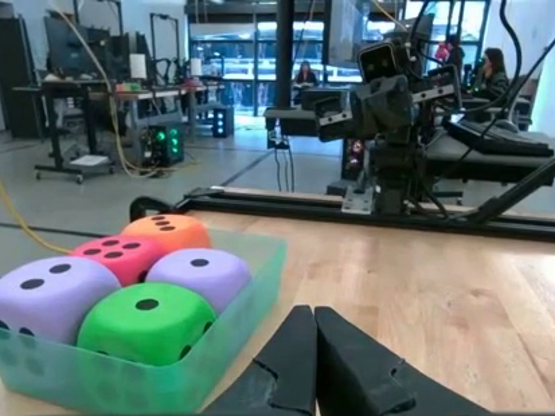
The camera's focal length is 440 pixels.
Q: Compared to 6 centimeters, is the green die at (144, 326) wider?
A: yes
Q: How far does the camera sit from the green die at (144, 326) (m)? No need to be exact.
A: Its depth is about 0.29 meters.
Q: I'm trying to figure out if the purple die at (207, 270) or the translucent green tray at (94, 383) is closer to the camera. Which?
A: The translucent green tray is nearer.
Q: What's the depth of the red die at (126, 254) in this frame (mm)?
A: The depth is 393 millimeters.
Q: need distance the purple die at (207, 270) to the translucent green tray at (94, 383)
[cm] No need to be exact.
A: Just about 12 centimeters.
